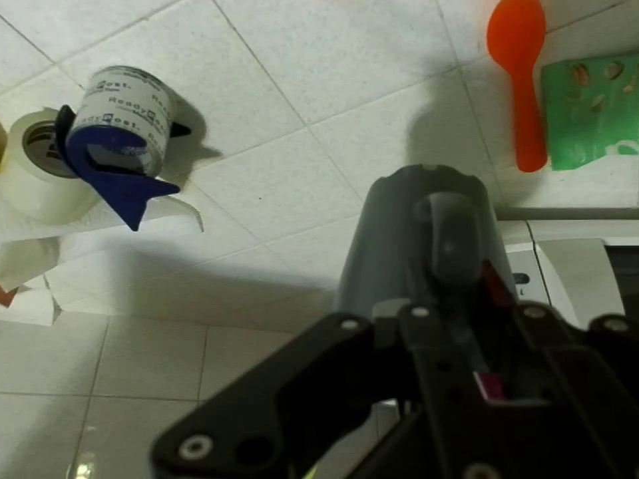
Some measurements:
<question>For this image, determine the depth of the spot at pixel x=403, y=132. Give it in cm. Roughly is fine. Don't use digits.</question>
<answer>thirty-five centimetres</answer>
<question>Let me know the depth of the spot at pixel x=229, y=423. Give it in cm. Roughly is fine. Don't use digits.</question>
<answer>nine centimetres</answer>
<question>the depth at the spot at pixel x=462, y=208? Give it in cm. Roughly is fine. Don't use digits.</question>
<answer>fifteen centimetres</answer>
<question>Compute the depth of the spot at pixel x=28, y=439 in camera coordinates. Give it in cm. Roughly is fine. Don't use digits.</question>
<answer>fifty centimetres</answer>
